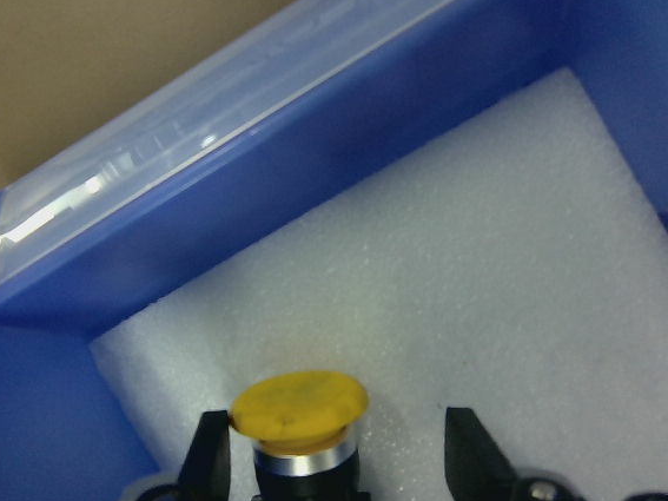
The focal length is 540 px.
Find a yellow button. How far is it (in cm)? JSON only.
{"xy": [297, 413], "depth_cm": 15.4}
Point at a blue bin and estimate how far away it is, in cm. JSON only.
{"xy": [404, 45], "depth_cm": 13.5}
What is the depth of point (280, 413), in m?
0.155
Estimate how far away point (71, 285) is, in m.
0.153
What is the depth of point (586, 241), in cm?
16.9
